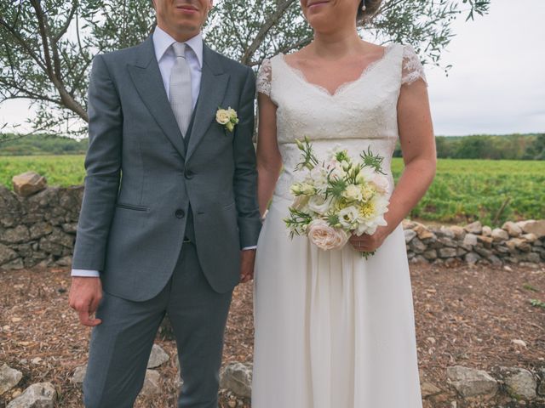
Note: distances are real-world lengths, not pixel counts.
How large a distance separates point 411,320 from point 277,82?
4.54 ft

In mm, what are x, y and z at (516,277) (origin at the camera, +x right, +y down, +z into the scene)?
(3557, 1074, 6262)

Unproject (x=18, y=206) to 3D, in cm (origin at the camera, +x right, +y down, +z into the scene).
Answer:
(-325, 3, 549)

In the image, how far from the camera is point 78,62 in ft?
13.1

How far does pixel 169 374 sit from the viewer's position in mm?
3289

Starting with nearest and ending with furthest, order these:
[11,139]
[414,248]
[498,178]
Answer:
[11,139], [414,248], [498,178]

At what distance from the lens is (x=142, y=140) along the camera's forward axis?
6.11 feet

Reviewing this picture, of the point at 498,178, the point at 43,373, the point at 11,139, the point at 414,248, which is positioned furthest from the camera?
the point at 498,178

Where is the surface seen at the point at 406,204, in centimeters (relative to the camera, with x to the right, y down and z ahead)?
(63, 0, 203)

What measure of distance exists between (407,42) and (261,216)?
95.7 inches

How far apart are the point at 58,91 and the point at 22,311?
89.9 inches

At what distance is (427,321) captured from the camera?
4.51m

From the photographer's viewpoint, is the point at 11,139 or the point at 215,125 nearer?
the point at 215,125

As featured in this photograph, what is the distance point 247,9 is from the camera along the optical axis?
149 inches

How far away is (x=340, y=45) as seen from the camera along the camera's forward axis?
2.20 metres

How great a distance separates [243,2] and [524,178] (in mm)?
17158

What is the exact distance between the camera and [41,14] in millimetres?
2902

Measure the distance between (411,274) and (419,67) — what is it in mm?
4454

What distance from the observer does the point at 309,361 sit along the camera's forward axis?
2.17 m

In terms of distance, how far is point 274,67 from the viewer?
2285 mm

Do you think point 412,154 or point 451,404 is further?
point 451,404

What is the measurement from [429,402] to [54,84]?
12.7 feet
